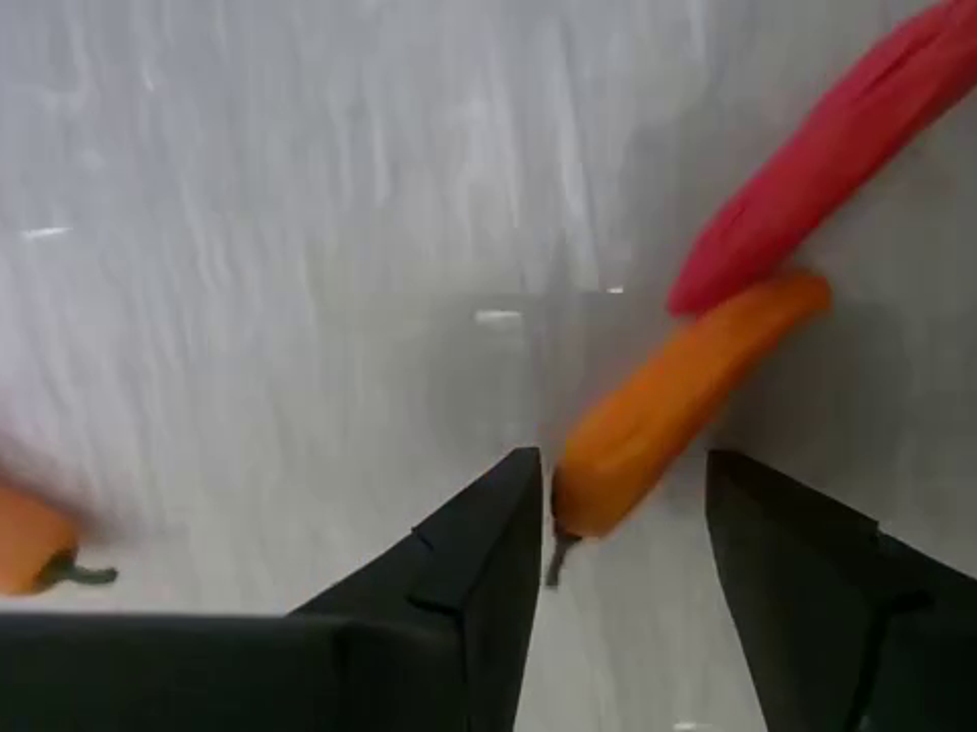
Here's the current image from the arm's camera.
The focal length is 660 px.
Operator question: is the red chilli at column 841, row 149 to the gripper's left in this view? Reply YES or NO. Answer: NO.
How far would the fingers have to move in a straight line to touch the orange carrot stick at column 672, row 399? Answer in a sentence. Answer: Right now, the orange carrot stick at column 672, row 399 is 23 mm from the gripper tips.
